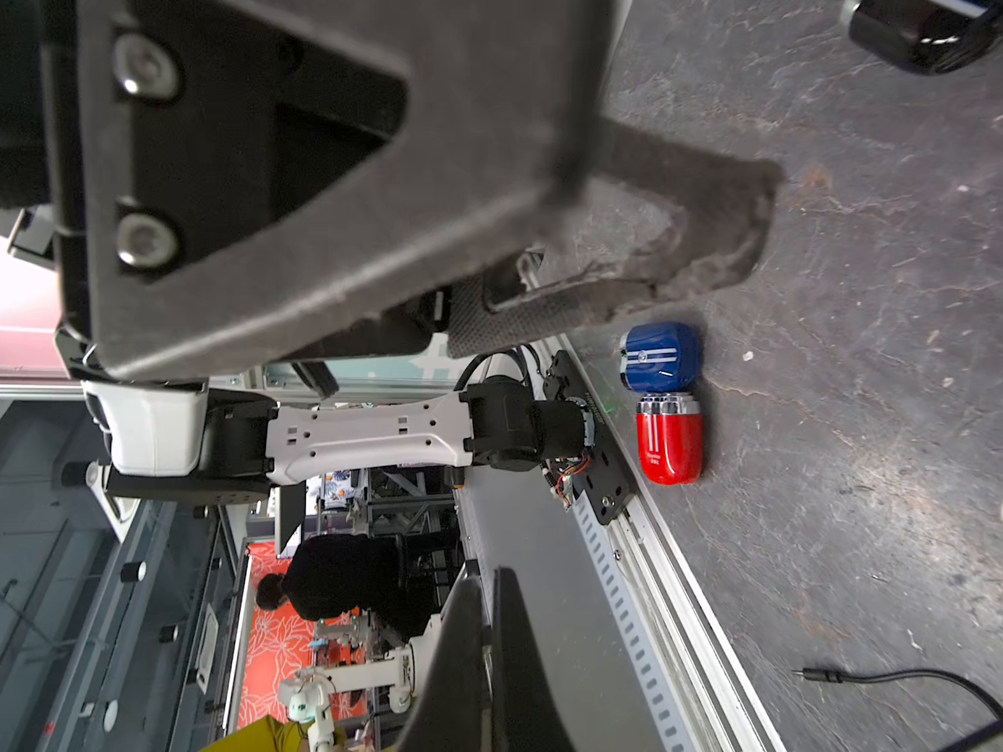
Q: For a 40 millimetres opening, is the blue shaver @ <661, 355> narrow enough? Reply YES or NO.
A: NO
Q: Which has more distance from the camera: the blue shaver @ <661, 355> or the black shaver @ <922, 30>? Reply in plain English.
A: Farther: the blue shaver
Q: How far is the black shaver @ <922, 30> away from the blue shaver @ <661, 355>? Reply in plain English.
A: Around 213 millimetres, point to point.
